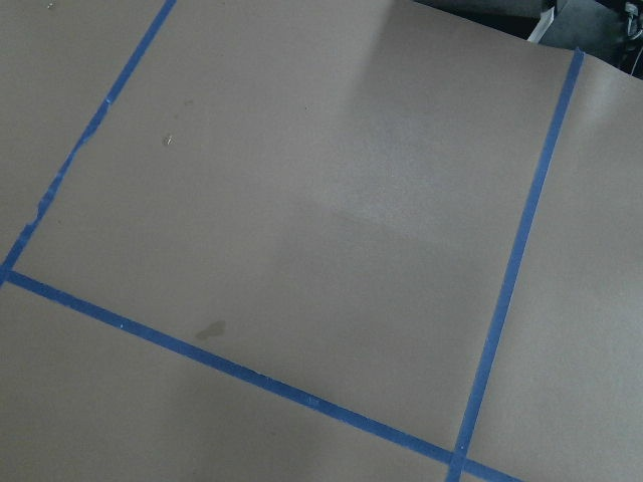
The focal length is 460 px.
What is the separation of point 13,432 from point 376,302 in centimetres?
30.2

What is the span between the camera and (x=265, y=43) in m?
0.461

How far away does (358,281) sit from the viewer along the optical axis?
398 millimetres

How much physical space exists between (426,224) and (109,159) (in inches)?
11.52

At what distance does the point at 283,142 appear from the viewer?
432 millimetres

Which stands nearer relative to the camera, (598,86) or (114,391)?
(114,391)

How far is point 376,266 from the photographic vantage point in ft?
1.319

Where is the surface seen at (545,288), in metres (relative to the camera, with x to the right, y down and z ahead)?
(0.192, 0.043, 0.401)

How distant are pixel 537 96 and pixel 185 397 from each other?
0.422m

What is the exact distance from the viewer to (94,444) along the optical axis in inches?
14.01

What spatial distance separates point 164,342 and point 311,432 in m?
0.139

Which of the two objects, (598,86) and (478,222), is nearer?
(478,222)

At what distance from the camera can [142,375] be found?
37.1 centimetres

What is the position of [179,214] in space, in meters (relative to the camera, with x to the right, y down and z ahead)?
(-0.126, -0.022, 0.409)

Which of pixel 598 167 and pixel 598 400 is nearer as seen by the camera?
pixel 598 400

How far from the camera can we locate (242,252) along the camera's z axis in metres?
0.402

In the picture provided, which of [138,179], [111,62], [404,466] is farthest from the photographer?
[111,62]

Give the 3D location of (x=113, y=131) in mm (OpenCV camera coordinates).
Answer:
(-194, -101, 430)

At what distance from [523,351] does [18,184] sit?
0.461m

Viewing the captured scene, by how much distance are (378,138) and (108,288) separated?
273 mm

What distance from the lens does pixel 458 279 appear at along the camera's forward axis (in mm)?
401

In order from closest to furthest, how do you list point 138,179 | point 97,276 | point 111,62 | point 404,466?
point 404,466
point 97,276
point 138,179
point 111,62

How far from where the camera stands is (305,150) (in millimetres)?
430
